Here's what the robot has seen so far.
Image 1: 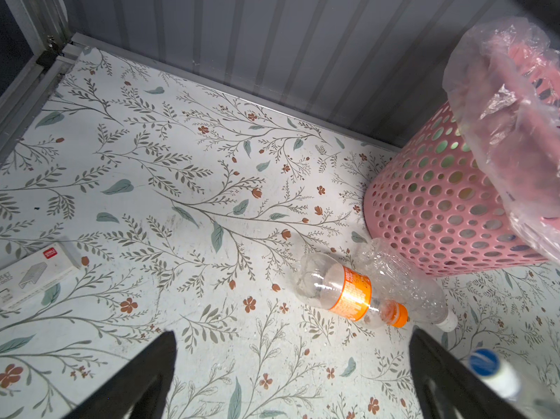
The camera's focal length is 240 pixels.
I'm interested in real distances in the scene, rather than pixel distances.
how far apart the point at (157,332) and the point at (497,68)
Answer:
about 40cm
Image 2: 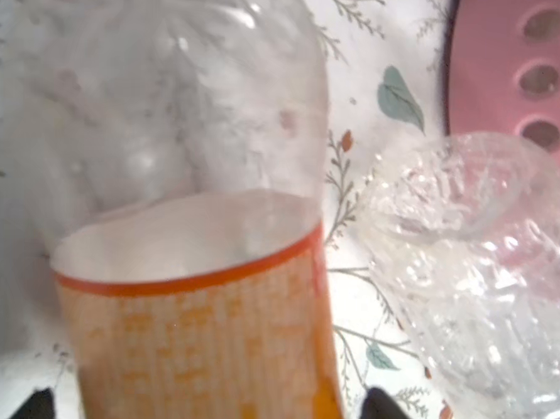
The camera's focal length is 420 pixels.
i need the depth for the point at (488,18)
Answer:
about 18cm
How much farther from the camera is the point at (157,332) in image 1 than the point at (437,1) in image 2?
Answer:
6cm
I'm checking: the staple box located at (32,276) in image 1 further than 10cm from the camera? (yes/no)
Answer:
yes
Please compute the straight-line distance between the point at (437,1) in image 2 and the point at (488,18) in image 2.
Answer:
about 2cm
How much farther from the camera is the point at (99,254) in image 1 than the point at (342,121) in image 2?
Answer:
10cm
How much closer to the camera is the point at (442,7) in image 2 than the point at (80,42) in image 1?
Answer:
20cm
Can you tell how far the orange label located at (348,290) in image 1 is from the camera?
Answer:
about 28cm
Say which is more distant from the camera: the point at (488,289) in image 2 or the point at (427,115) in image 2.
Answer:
the point at (427,115) in image 2
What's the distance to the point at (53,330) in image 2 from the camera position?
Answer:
about 11cm
